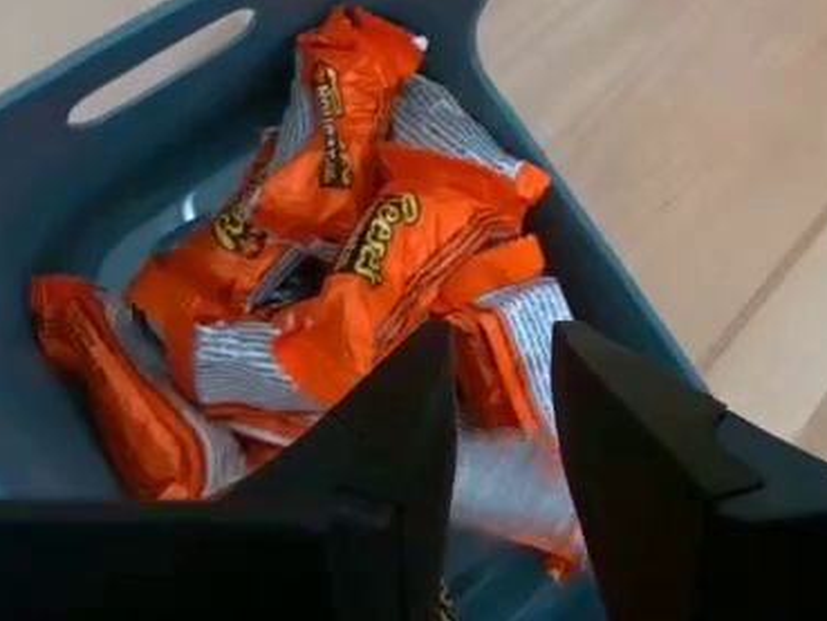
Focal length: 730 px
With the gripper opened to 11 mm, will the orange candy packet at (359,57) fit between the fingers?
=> Nope
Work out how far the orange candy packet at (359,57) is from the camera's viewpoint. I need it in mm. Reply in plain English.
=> From the viewpoint of this photo, the orange candy packet at (359,57) is 191 mm away.
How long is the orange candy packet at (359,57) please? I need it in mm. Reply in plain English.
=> The estimate for the length of the orange candy packet at (359,57) is 62 mm.
